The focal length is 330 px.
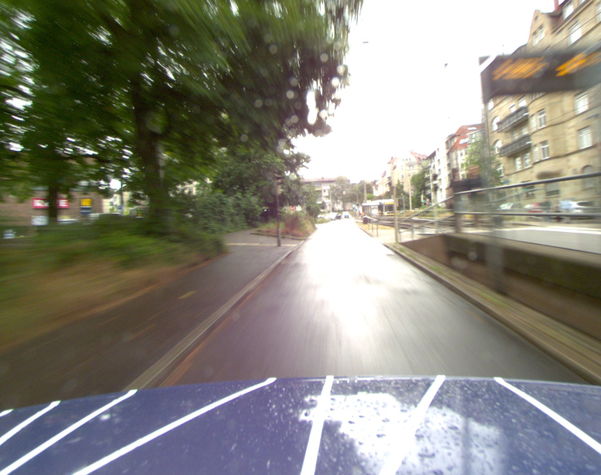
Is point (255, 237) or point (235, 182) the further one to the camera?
point (235, 182)

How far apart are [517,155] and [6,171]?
156ft

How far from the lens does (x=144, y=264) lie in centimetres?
827

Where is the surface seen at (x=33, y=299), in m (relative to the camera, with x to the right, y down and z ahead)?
(-3.80, 0.86, 5.20)

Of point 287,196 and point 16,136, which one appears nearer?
point 16,136

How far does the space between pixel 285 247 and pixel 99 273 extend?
9376 mm

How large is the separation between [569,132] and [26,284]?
39.6 meters

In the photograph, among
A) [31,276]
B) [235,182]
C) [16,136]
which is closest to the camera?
[31,276]

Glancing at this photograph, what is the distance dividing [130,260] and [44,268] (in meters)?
1.97

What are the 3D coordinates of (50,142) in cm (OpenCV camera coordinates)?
(-1053, -412, 1478)

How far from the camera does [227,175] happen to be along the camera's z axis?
28905 millimetres

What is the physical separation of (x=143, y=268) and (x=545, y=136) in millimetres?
38711

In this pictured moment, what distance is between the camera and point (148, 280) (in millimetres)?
7523

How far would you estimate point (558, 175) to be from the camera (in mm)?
31085

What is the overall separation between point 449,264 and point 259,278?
14.7 ft

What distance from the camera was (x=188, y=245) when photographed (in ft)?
34.7

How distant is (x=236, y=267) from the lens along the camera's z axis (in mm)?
9999

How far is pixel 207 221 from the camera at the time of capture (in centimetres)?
1980

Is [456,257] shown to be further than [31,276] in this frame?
Yes

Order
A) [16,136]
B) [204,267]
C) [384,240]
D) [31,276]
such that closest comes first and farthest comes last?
[31,276], [204,267], [384,240], [16,136]

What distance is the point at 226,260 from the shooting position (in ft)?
37.6

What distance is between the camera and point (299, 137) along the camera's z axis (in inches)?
375

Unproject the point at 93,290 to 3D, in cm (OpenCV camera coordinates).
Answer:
(-364, 90, 634)
